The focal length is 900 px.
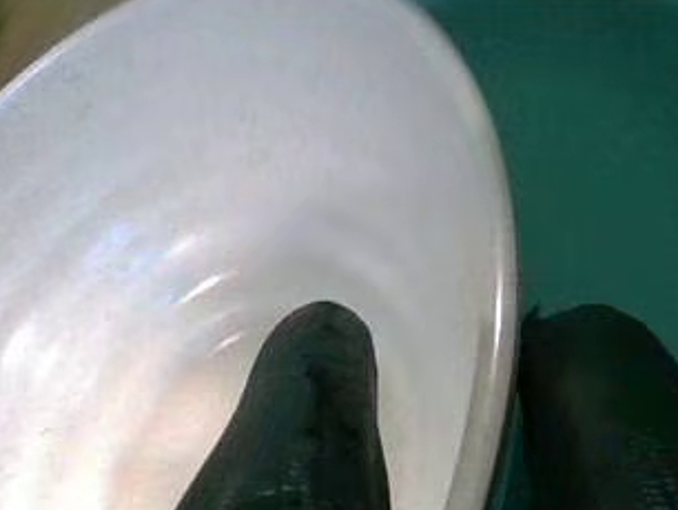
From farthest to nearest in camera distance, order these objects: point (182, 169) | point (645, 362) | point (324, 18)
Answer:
1. point (182, 169)
2. point (324, 18)
3. point (645, 362)

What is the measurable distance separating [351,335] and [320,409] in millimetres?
13

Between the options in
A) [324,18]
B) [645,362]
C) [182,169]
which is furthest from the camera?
[182,169]

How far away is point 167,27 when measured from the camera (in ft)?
0.51

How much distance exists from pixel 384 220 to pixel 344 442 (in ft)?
0.24

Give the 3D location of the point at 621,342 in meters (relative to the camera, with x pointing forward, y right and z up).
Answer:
(0.077, 0.025, -0.008)

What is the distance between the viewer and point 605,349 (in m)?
0.08

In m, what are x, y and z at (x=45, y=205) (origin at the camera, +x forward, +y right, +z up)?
(0.179, -0.057, 0.010)

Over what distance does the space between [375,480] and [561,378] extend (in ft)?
0.06

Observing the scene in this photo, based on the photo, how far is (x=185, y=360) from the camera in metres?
0.18

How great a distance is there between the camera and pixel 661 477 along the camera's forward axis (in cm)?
6.5

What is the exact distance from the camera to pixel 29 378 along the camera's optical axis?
0.601ft

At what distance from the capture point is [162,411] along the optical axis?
17.5 centimetres

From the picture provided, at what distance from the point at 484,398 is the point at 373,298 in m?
0.07

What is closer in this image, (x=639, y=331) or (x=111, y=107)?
(x=639, y=331)

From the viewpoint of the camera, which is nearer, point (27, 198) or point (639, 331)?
point (639, 331)

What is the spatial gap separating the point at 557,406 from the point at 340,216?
8.3 cm

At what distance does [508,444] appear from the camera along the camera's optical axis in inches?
3.23

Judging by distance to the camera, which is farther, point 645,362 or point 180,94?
point 180,94

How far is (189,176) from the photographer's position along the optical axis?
0.565ft

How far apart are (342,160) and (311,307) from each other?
59mm

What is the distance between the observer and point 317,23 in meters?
0.14

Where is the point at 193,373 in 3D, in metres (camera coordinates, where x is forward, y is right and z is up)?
(0.174, -0.028, -0.023)
